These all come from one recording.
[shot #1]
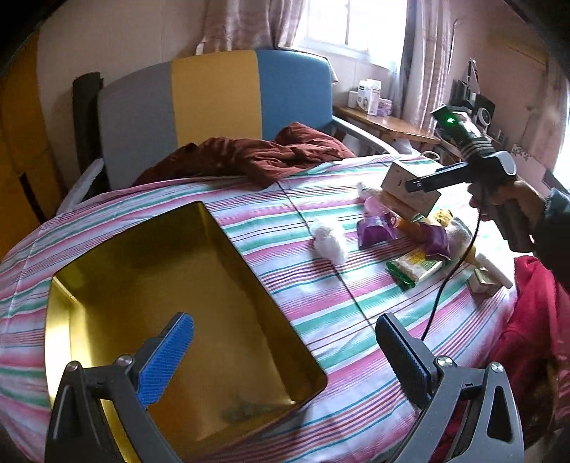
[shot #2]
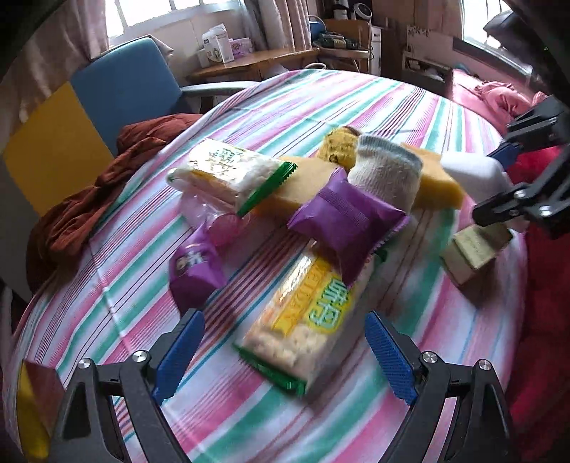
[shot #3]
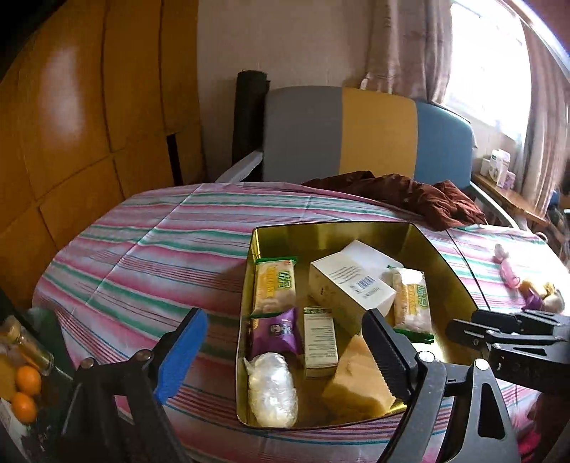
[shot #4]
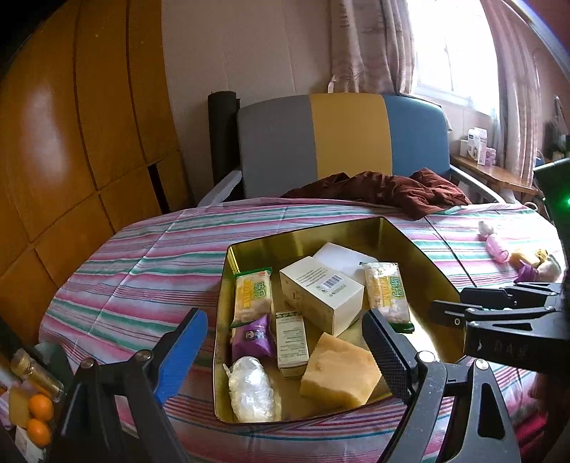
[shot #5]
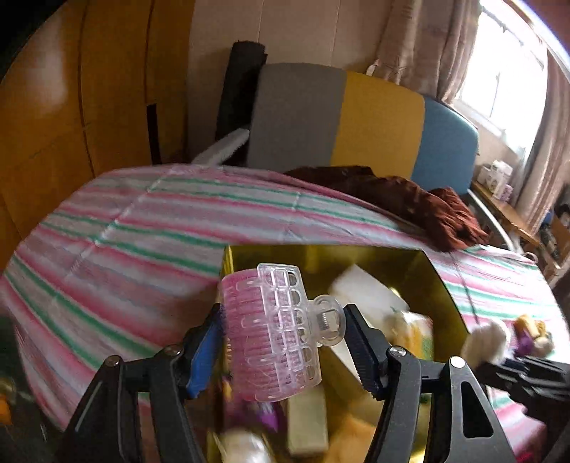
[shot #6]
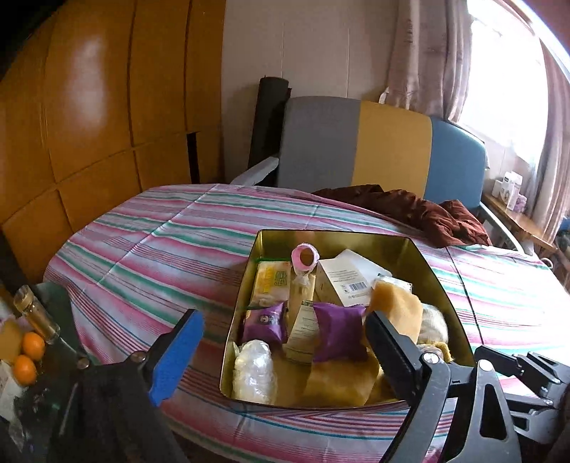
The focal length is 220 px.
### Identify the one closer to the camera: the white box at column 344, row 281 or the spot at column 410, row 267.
white box at column 344, row 281

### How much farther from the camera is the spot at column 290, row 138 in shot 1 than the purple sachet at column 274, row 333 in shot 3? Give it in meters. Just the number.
0.460

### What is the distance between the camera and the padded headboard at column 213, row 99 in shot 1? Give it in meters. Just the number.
0.732

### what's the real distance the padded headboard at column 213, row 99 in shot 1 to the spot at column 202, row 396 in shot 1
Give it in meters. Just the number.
0.978

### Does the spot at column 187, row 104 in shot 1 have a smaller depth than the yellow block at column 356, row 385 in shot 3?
No

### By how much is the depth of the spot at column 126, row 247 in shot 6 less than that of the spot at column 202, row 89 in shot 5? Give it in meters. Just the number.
0.559

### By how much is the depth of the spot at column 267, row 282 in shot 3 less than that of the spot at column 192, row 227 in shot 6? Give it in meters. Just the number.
0.188

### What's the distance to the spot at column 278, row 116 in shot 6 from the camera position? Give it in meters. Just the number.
1.047

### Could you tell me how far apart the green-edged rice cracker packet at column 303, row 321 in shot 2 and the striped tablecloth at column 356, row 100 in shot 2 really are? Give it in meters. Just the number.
0.407

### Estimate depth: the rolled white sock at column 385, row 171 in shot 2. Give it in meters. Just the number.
0.134

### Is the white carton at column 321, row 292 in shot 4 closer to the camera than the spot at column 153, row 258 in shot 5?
Yes

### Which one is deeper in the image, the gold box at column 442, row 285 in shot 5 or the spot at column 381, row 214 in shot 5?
spot at column 381, row 214 in shot 5

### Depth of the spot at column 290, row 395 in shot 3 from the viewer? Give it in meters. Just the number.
0.160

